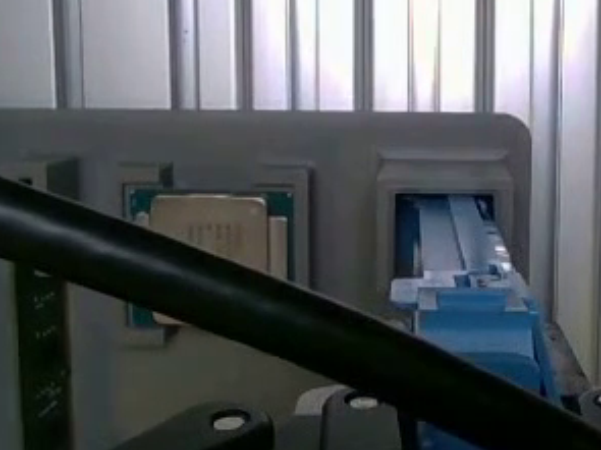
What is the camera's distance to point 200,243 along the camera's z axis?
259 mm

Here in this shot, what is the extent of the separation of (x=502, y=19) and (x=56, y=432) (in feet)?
0.66

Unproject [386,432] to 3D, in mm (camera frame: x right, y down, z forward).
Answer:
(11, 26, 104)

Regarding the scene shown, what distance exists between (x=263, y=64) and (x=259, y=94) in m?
0.01

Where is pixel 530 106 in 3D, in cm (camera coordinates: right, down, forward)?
(7.6, -3.9, 25.5)

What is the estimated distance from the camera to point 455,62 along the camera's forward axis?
10.10 inches

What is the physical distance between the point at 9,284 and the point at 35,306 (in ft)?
0.06

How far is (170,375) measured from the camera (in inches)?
11.21

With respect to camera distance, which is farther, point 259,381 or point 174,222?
point 259,381

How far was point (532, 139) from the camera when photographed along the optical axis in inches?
10.13

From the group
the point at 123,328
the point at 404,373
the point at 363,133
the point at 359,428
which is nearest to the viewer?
the point at 404,373

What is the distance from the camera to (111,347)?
0.29 meters

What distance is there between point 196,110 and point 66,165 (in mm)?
44

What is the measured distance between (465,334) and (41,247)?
0.221 feet

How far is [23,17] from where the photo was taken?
275 millimetres

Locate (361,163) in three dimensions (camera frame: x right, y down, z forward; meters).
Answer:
(0.020, -0.020, 0.257)

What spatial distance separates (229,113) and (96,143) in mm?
44

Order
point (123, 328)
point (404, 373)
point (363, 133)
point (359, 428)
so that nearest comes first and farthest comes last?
point (404, 373) < point (359, 428) < point (363, 133) < point (123, 328)

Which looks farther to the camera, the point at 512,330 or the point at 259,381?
the point at 259,381

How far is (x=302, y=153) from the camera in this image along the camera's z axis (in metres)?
0.26

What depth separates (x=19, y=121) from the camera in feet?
0.90

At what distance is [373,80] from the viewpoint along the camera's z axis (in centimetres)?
26.1

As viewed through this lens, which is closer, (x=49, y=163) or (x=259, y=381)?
(x=49, y=163)
